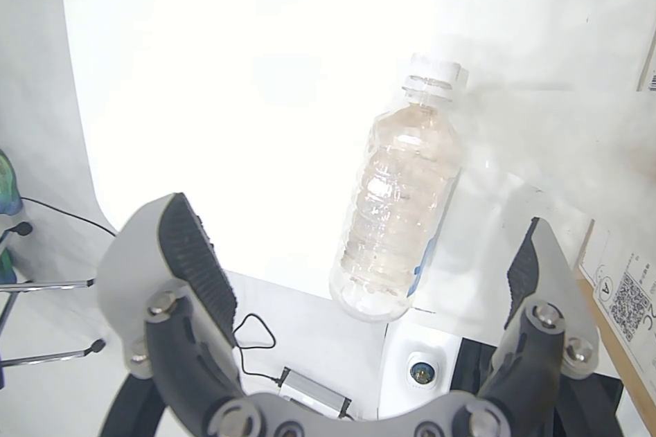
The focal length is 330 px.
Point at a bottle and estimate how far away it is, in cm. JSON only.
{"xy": [413, 152], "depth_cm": 19.5}
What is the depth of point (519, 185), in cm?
23.7
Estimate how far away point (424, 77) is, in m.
0.186
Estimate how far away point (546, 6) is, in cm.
19.4
